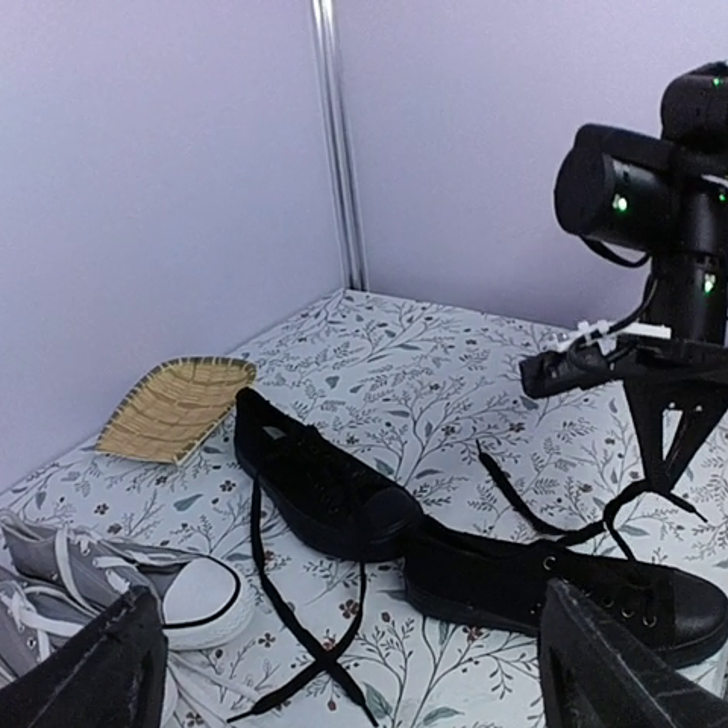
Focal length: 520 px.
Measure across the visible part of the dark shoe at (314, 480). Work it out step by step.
Physical size ≈ 8.4 cm
Edges: (286, 522), (338, 447)
Size in the image = √((338 - 286)² + (522 - 447)²) = 91 px
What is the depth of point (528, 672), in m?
0.296
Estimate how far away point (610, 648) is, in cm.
6.7
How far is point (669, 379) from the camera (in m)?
0.263
